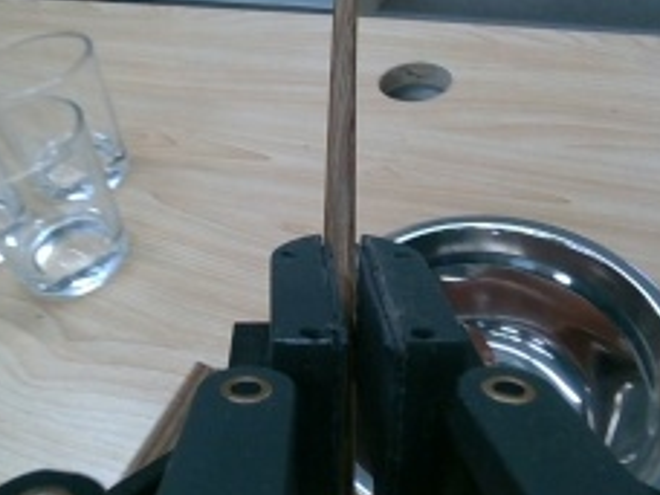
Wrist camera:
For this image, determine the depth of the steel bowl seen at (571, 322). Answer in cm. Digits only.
25.5
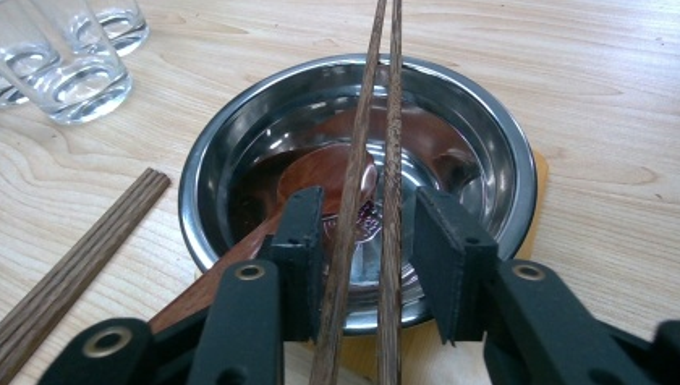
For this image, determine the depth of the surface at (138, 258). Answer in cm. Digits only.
17.9
